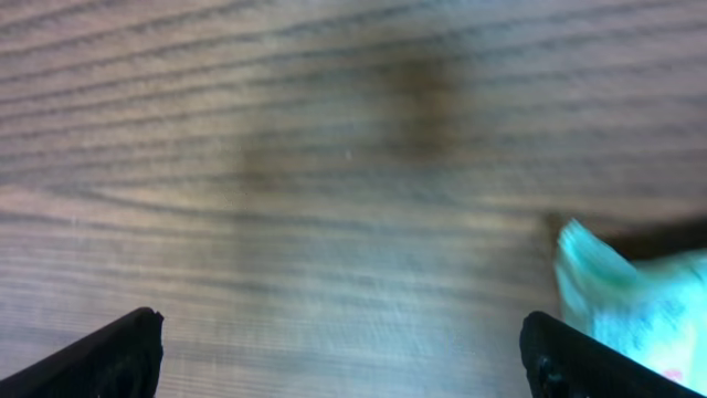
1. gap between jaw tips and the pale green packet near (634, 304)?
78mm
